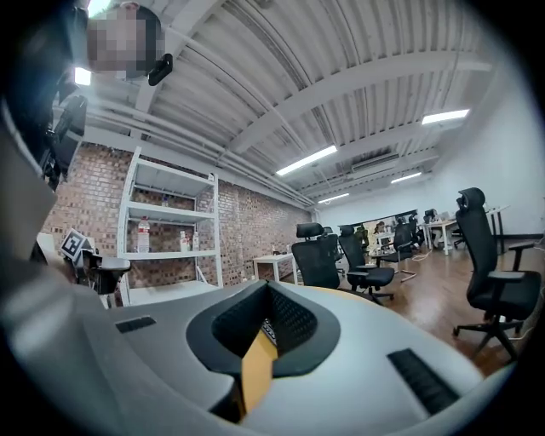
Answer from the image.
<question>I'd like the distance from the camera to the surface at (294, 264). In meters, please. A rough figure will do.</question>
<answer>2.7 metres</answer>
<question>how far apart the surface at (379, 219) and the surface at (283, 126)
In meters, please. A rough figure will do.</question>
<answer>4.1 metres</answer>
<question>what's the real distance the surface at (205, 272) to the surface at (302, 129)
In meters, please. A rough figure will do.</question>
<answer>2.9 metres</answer>
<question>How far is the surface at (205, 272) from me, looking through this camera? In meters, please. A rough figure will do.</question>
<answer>1.7 metres</answer>
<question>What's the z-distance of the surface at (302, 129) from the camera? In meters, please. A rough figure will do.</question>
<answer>2.0 metres</answer>
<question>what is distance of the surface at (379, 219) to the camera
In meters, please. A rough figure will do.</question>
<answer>3.5 metres</answer>
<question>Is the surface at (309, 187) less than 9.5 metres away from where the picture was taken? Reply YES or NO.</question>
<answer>YES</answer>
